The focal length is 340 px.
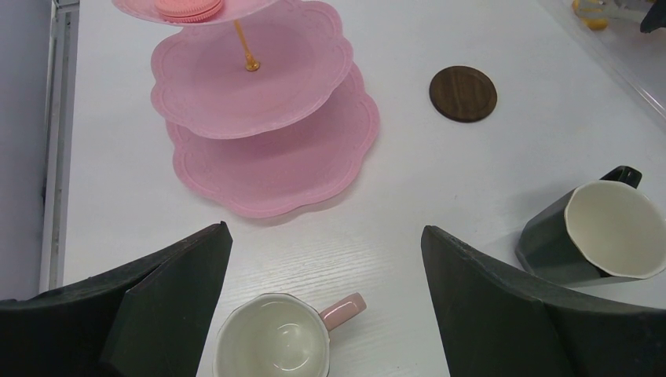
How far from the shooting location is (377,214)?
0.396 metres

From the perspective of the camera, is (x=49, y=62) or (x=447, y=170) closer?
(x=447, y=170)

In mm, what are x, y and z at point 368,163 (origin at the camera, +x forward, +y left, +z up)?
(422, -38, 35)

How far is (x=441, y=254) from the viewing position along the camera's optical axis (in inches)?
4.84

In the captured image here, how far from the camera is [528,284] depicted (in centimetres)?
8.3

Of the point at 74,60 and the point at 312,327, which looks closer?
the point at 312,327

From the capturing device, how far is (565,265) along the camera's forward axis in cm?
29.8

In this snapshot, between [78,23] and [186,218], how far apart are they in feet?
1.262

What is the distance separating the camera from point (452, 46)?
19.35 inches

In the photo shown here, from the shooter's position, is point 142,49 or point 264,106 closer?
point 264,106

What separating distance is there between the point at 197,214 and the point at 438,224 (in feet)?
0.918

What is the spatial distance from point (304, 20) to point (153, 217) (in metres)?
0.281

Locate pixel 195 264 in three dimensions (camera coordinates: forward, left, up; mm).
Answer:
(111, 46, -23)

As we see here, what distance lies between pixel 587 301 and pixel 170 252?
0.358 feet

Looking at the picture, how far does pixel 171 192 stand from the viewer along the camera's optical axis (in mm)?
407

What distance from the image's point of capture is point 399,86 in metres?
0.464

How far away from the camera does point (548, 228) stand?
30.5 cm

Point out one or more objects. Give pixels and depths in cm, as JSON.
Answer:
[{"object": "pink mug", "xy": [275, 345], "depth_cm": 32.3}]
